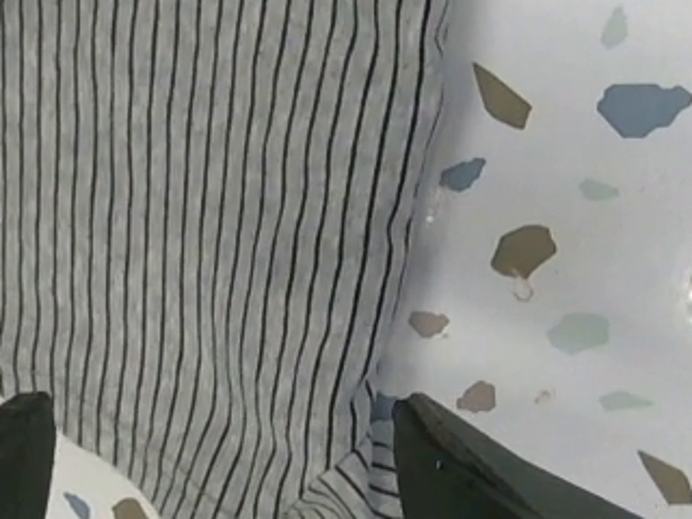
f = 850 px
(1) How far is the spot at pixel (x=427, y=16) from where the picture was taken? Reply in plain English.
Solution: From the look of it, the spot at pixel (x=427, y=16) is 0.198 m from the camera.
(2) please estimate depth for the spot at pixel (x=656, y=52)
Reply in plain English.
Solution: In camera coordinates, the spot at pixel (x=656, y=52) has a depth of 0.200 m.
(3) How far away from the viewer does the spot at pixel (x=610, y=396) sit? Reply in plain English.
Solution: The image puts the spot at pixel (x=610, y=396) at a depth of 0.223 m.
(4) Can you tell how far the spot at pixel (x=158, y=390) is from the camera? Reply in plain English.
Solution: In camera coordinates, the spot at pixel (x=158, y=390) has a depth of 0.250 m.
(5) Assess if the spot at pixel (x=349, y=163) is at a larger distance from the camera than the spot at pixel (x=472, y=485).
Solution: yep
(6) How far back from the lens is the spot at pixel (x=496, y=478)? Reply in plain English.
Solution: In this image, the depth of the spot at pixel (x=496, y=478) is roughly 0.104 m.
